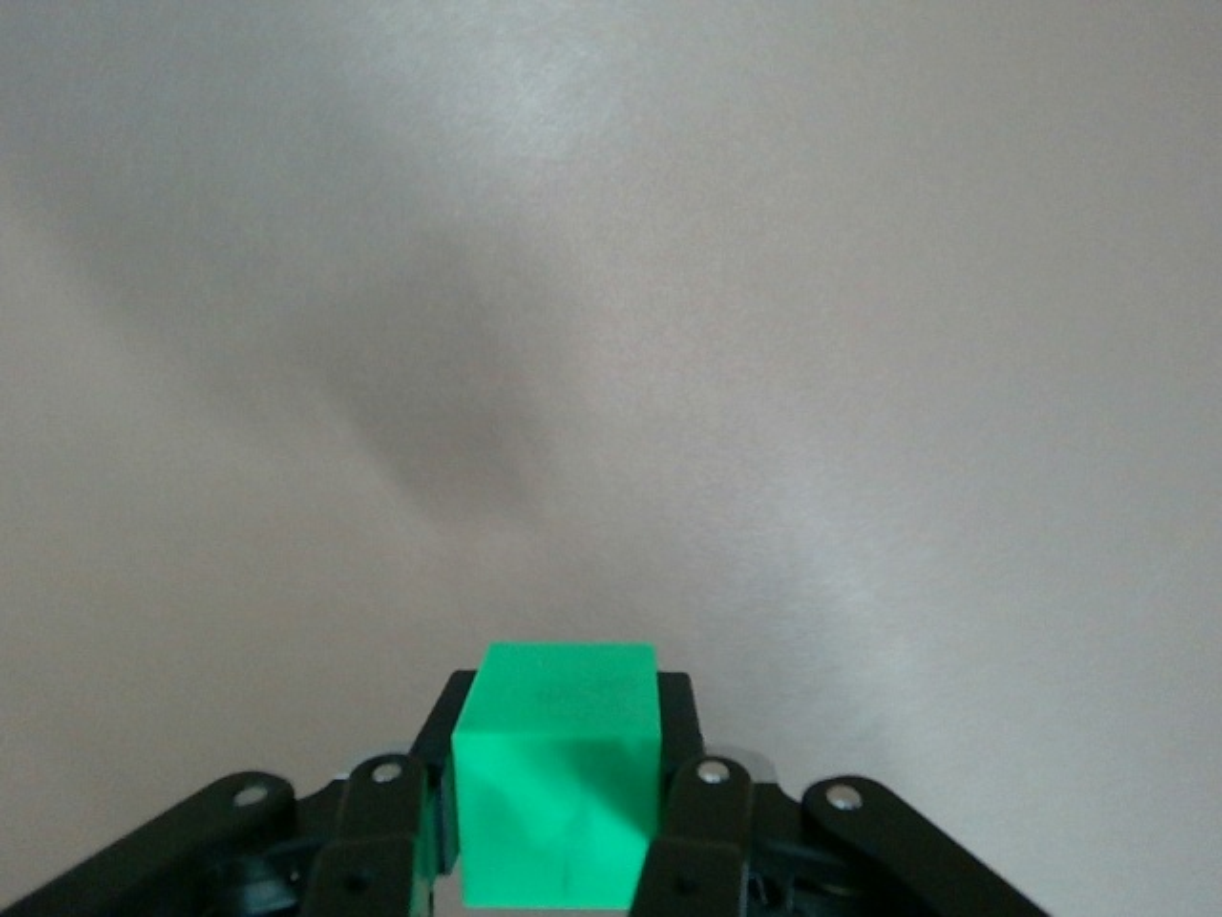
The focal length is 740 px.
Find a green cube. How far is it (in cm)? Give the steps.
Pixel: (564, 784)
Endpoints: (455, 775), (659, 775)
Size in the image = 659 - 455 = 204 px
Actual size ≈ 3.5 cm
Distance from the camera = focal length * actual size / size in the image = 740 * 3.5 / 204 = 12.7 cm
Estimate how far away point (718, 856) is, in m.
0.090
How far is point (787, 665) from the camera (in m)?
0.252
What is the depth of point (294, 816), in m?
0.113
